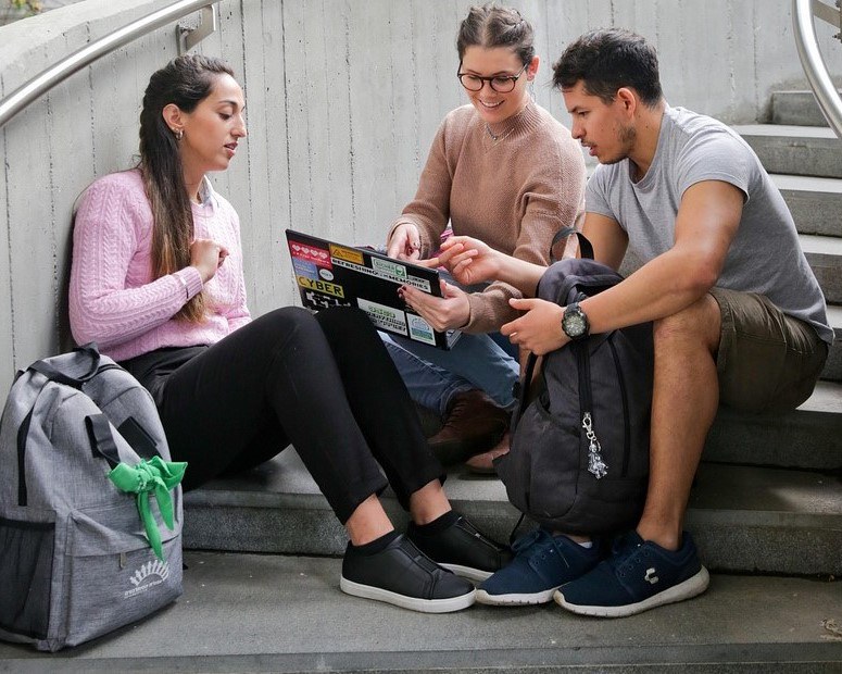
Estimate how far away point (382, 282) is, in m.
4.083
